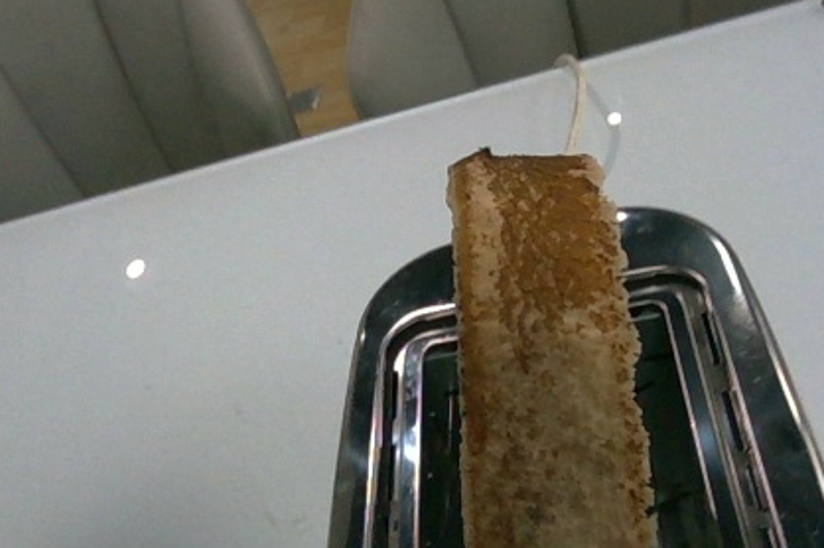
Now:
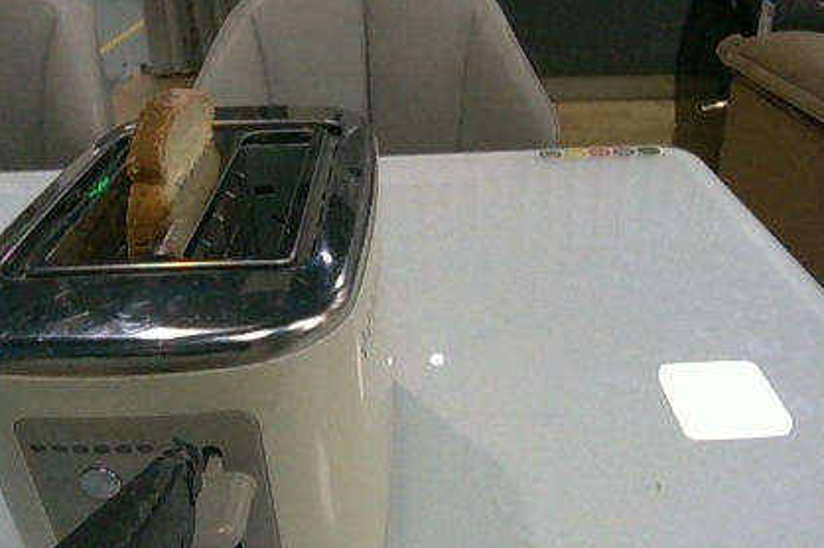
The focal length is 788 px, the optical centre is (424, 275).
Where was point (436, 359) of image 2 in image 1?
hidden
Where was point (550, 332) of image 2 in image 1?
out of view
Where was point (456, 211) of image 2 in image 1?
[737, 139]
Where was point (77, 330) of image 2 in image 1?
out of view
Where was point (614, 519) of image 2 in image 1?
out of view
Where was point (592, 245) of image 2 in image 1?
out of view
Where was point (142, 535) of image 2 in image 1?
on the gripper
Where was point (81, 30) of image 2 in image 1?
out of view
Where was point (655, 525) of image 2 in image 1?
out of view
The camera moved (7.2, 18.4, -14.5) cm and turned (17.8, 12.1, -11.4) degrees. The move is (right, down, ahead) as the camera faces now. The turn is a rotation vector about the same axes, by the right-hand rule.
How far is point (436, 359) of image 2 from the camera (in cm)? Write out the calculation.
Match in image 1: hidden, so can't triangulate
Depth ≈ 56.2 cm
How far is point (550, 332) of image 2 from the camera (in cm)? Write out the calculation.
Match in image 1: out of view, so can't triangulate
Depth ≈ 58.9 cm
